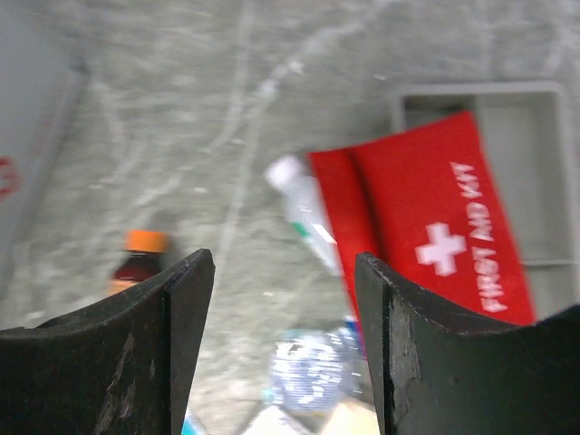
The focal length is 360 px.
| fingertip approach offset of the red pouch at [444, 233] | 6.8 cm. |
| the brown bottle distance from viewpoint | 27.7 cm. |
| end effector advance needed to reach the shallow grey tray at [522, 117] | 18.9 cm. |
